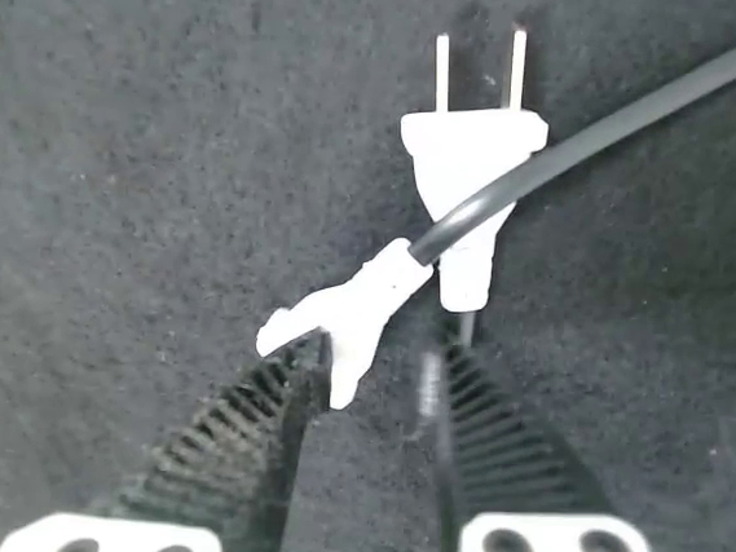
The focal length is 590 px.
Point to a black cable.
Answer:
(637, 110)

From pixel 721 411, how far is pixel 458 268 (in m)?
0.071

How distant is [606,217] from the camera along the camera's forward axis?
0.113 meters

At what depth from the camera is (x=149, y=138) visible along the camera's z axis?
0.112 m

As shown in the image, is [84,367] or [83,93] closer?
[83,93]

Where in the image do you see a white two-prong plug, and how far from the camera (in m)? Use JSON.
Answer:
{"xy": [471, 162], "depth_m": 0.104}

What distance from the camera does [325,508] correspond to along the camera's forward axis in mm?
153

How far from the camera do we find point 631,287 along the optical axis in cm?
11.9

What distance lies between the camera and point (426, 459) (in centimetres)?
14.3

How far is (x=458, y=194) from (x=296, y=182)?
3.1cm

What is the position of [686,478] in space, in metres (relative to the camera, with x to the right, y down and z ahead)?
(0.076, 0.048, 0.140)

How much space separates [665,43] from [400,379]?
0.273ft

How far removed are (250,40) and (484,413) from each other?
76mm

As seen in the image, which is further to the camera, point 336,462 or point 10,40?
point 336,462

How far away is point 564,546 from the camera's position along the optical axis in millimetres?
74

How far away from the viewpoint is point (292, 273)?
0.122 m

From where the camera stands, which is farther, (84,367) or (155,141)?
(84,367)

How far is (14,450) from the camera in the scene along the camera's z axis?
0.151 m

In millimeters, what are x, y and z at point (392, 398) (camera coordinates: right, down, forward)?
(6, 28, 136)
